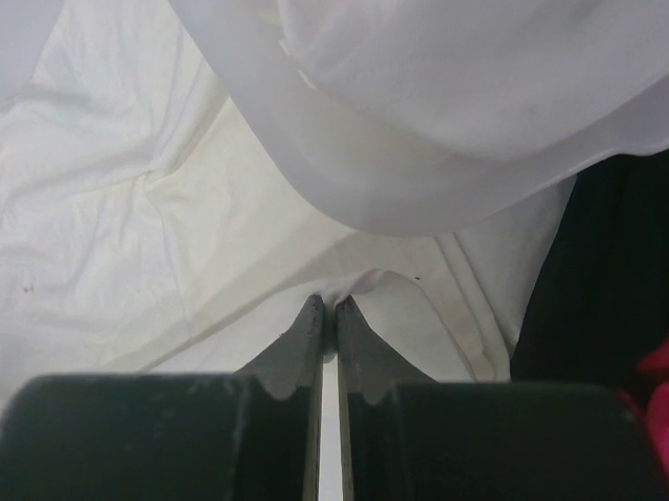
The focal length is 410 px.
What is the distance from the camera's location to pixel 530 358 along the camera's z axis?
0.165 m

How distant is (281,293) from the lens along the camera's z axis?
0.817ft

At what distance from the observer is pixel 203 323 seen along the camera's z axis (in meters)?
0.292

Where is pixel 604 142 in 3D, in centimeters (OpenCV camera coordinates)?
(4.7, -2.0, 7.0)

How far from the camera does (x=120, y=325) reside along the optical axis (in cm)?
34.6

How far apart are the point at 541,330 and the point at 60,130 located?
0.354 metres

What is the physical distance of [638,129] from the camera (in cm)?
6.9

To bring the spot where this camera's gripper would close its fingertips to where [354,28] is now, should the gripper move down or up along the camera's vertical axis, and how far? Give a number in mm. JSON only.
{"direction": "up", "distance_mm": 70}

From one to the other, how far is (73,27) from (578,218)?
1.096 ft

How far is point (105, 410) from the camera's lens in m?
0.032

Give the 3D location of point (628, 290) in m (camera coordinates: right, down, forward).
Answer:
(0.096, 0.011, 0.132)

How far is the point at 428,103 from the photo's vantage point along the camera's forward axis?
7.9cm

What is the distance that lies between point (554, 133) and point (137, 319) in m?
0.338

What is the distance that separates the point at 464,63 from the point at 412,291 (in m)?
0.139

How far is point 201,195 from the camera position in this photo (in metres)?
0.260

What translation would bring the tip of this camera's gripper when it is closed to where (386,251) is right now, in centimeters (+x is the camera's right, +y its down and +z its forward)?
(2.7, -2.0, 5.9)

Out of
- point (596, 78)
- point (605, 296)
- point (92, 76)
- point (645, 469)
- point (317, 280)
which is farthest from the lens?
point (92, 76)

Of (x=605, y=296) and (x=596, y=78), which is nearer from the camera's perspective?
(x=596, y=78)

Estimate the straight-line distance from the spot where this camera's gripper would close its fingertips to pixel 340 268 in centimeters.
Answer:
7.5

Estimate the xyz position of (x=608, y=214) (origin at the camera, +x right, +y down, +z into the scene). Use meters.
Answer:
(0.093, -0.014, 0.138)

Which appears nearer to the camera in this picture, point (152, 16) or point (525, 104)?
point (525, 104)

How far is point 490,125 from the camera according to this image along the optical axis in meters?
0.074

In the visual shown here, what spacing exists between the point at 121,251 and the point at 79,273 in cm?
7.3

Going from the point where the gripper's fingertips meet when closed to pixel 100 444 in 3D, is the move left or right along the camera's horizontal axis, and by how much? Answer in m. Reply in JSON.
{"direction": "left", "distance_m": 0.016}

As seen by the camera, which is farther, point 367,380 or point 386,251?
point 386,251

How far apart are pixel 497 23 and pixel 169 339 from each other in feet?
1.015

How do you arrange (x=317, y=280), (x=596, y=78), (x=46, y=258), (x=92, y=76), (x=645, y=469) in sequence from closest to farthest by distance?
1. (x=645, y=469)
2. (x=596, y=78)
3. (x=317, y=280)
4. (x=92, y=76)
5. (x=46, y=258)
